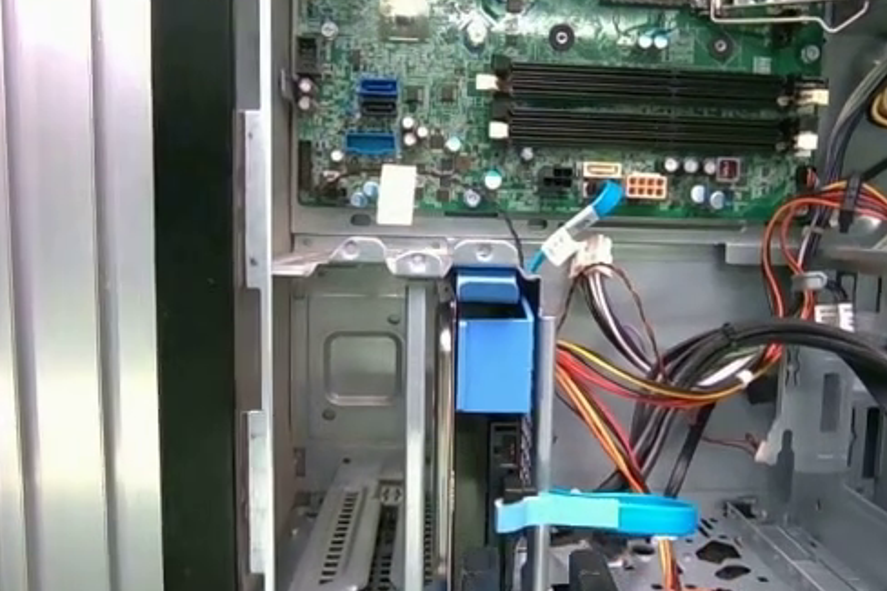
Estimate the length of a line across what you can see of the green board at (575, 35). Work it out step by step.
Real size: about 24.1 cm
Edges: (298, 35), (820, 35)
Apparent size = 820 - 298 = 522 px
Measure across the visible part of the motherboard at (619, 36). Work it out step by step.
Real size: about 24.4 cm
Edges: (296, 31), (821, 40)
Apparent size = sqrt((821 - 296)^2 + (40 - 31)^2) = 525 px
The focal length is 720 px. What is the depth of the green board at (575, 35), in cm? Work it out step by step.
Distance from the camera = focal length * real size / apparent size = 720 * 24.1 / 522 = 33.2 cm
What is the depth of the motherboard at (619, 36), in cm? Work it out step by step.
Distance from the camera = focal length * real size / apparent size = 720 * 24.4 / 525 = 33.5 cm
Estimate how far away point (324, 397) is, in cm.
35.3
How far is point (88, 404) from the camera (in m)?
0.349
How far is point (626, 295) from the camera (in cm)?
35.4
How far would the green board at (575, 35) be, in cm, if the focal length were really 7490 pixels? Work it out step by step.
Distance from the camera = focal length * real size / apparent size = 7490 * 24.1 / 522 = 345.8 cm
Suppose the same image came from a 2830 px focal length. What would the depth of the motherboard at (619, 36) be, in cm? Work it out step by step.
Distance from the camera = focal length * real size / apparent size = 2830 * 24.4 / 525 = 131.5 cm
